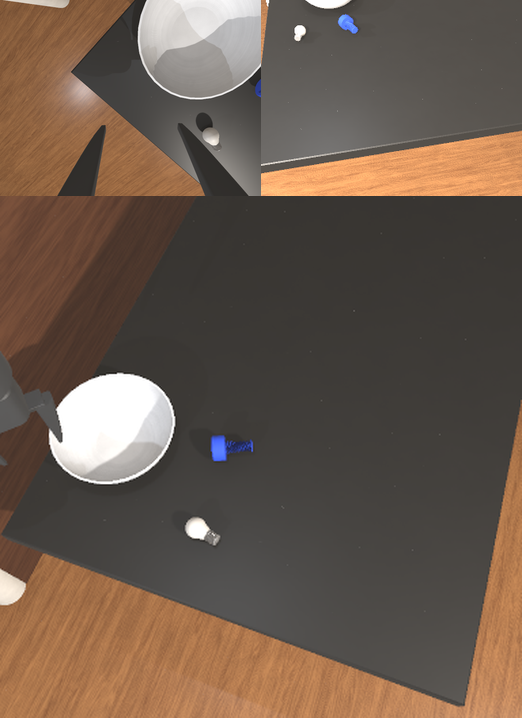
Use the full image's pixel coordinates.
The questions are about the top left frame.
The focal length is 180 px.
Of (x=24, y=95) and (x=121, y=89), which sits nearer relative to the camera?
(x=121, y=89)

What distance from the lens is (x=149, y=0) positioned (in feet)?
0.743

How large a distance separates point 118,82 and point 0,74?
938 millimetres

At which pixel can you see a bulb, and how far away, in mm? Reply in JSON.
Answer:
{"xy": [212, 138], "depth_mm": 337}

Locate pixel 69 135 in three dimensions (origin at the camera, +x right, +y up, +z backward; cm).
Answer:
(-37.6, -23.3, -112.4)

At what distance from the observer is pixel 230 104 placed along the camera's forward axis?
341 mm

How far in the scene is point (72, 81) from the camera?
98.3 centimetres

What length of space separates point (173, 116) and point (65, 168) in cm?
111.0

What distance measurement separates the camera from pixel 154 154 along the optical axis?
1176mm

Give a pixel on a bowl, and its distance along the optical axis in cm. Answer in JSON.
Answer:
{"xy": [200, 45], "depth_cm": 29.5}

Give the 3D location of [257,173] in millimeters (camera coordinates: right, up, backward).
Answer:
(283, -167, -407)

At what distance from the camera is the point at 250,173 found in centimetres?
40.8

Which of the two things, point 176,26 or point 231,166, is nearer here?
point 176,26

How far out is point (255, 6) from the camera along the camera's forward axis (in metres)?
0.248

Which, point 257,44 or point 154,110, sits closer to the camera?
point 257,44

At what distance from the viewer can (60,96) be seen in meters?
1.019

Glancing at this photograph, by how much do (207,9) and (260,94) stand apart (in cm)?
16.6

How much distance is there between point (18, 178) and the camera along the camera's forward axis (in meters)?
1.275

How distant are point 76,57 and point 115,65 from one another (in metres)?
0.682
